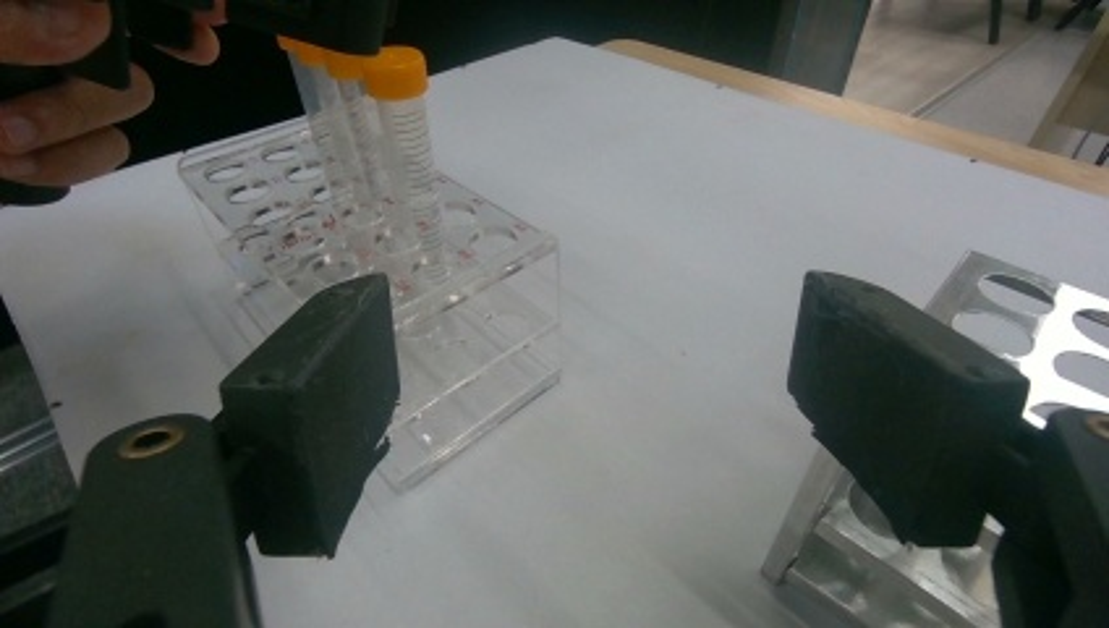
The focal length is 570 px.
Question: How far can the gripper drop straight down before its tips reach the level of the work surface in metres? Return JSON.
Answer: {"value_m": 0.100}

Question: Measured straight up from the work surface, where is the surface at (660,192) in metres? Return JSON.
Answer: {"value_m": 0.000}

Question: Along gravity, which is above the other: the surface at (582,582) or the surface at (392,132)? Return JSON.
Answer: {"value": "surface at (392,132)"}

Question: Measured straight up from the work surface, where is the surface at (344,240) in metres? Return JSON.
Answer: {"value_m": 0.067}

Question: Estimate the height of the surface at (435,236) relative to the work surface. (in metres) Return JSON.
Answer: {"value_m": 0.069}

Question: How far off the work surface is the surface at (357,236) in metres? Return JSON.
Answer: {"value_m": 0.068}

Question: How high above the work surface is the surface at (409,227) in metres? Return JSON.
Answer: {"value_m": 0.068}

